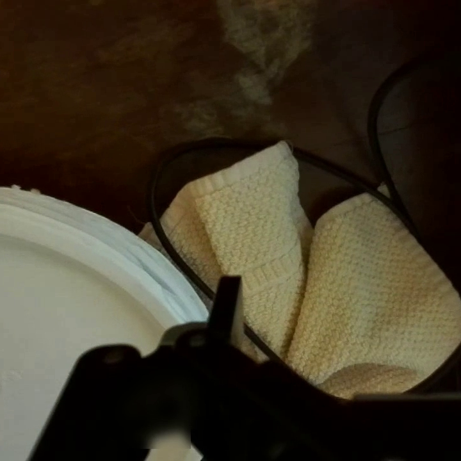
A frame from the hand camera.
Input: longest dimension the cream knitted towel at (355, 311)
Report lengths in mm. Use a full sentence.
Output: In the real world, the longest dimension of the cream knitted towel at (355, 311) is about 170 mm.
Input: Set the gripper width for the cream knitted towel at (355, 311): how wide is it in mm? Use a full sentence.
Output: The physical width of the cream knitted towel at (355, 311) comes out to 112 mm.
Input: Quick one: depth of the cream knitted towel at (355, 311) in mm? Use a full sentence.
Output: In this image, the depth of the cream knitted towel at (355, 311) is roughly 278 mm.
